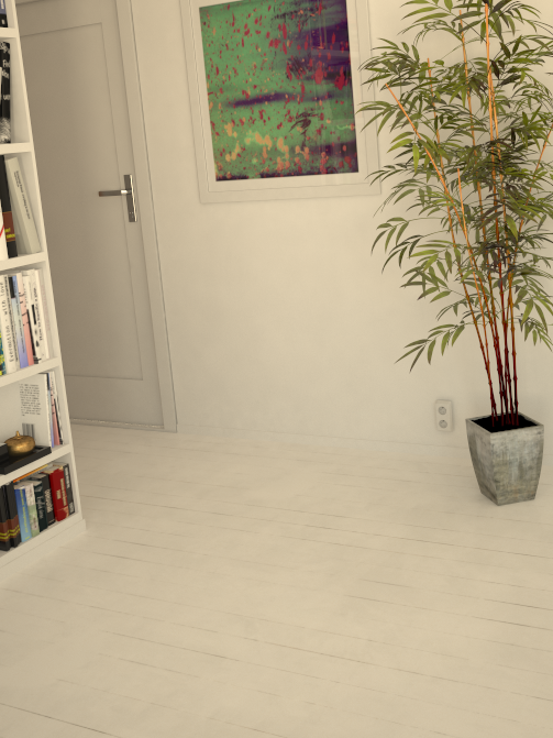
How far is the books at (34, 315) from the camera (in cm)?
328.8
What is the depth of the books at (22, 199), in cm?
319.4
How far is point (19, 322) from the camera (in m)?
3.149
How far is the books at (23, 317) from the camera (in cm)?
324.2
